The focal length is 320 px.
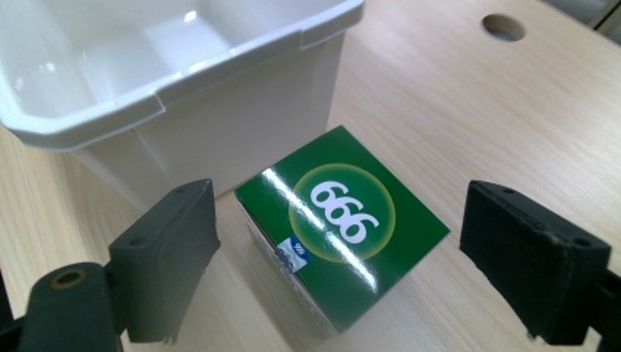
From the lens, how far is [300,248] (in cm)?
15.2

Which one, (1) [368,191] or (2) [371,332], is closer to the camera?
(1) [368,191]

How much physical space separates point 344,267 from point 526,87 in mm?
280

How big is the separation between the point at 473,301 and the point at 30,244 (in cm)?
31.1

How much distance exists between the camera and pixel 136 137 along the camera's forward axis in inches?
5.81

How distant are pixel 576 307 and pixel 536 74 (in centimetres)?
32.9

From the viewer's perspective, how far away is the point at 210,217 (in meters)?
0.093

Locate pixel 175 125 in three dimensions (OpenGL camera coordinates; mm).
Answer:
(-66, 25, -156)

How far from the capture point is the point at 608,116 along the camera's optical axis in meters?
0.286

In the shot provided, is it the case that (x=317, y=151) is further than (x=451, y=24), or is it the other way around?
(x=451, y=24)

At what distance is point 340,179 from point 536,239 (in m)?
0.108

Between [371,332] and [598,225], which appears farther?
[598,225]

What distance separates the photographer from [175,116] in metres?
0.152

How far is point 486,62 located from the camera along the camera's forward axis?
0.324 m

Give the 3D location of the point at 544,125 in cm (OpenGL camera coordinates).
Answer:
(20.8, 4.5, -28.1)

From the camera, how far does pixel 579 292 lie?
0.064 meters

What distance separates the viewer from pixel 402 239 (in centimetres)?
15.4

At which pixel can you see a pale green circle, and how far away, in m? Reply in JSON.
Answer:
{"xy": [344, 220], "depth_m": 0.159}
